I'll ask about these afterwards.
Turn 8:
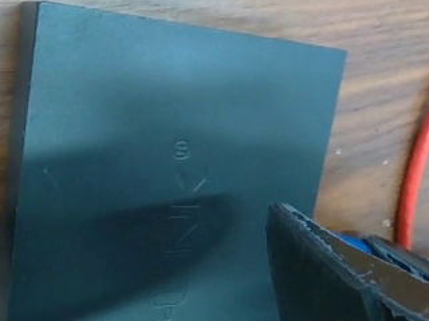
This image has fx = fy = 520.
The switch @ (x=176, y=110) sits 15cm from the camera.
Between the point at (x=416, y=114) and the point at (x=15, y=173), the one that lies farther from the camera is the point at (x=416, y=114).
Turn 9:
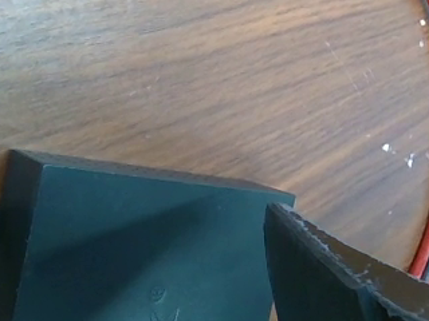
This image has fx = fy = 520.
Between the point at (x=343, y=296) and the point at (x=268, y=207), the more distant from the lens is the point at (x=268, y=207).
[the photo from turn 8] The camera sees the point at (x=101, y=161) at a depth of 14cm.
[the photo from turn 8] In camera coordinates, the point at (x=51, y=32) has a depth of 12cm.
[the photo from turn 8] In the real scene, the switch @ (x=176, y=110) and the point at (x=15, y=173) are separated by 5cm, point to point.
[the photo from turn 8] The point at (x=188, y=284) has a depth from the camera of 17cm.
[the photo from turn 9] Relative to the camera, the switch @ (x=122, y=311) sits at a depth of 15cm.
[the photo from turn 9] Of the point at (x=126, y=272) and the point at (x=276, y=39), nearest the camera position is the point at (x=126, y=272).
